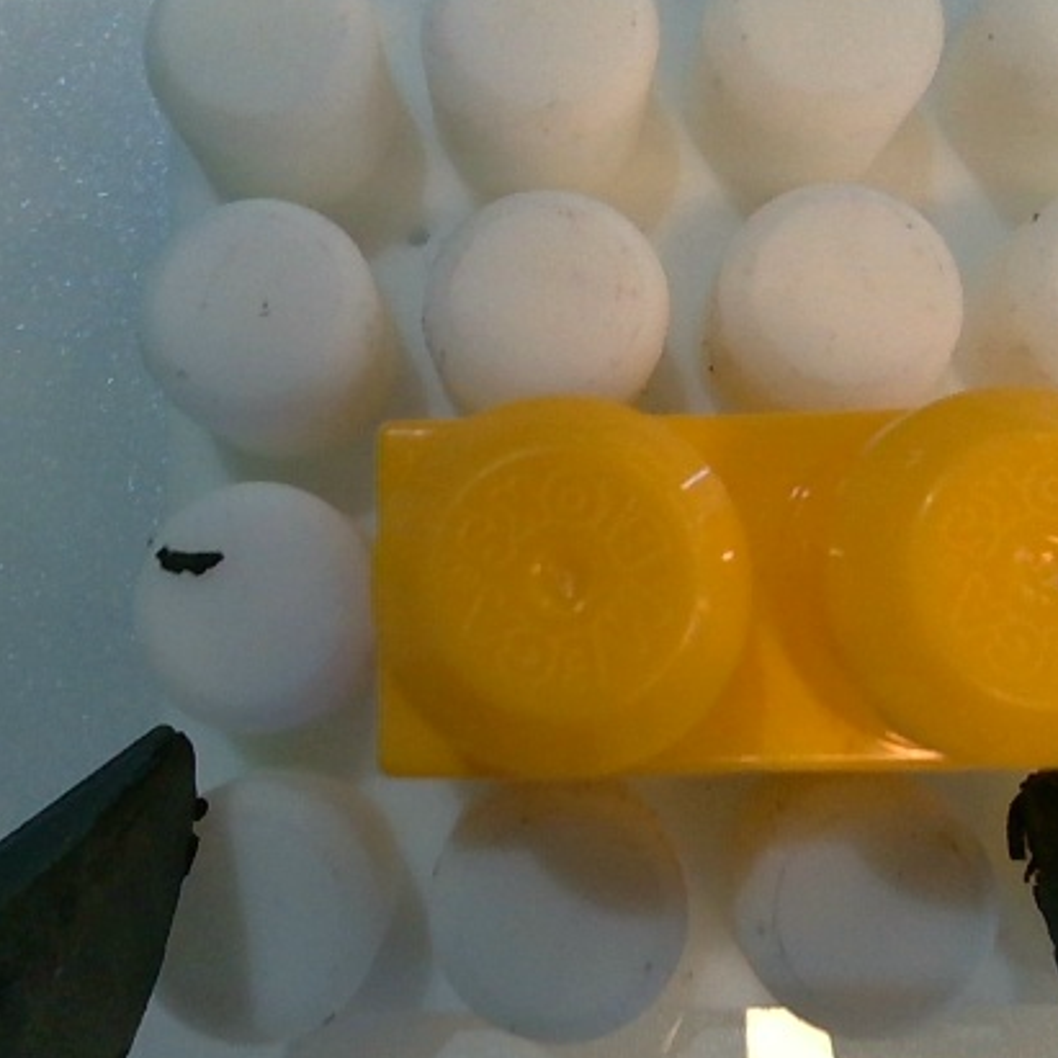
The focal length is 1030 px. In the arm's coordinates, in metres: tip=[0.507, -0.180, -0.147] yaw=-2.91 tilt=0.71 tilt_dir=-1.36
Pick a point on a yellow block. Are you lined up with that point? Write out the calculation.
Yellow block: at (964, 580)
Where the gripper would land, going straight down: (601, 772)
Gap right in the picture ≈ 0.020 m
Gap up in the picture ≈ 0.015 m
Picture right, in the arm's axes = (cos(yaw), sin(yaw)) = (cos(-2.91), sin(-2.91)) = (-0.973, -0.230)
Picture up, in the arm's axes = (-sin(yaw), cos(yaw)) = (0.230, -0.973)
Move = gap right × picture right + gap up × picture up = 0.020 × (-0.973, -0.230) + 0.015 × (0.230, -0.973) = (-0.016, -0.019) m
Target = tip + move = (0.507, -0.180) + (-0.016, -0.019) = (0.491, -0.199) m
Distance to move = √((-0.016)² + (-0.019)²) = 0.025 m
Lined up (within 0.02 m)? 0.025 ≥ 0.02, so no
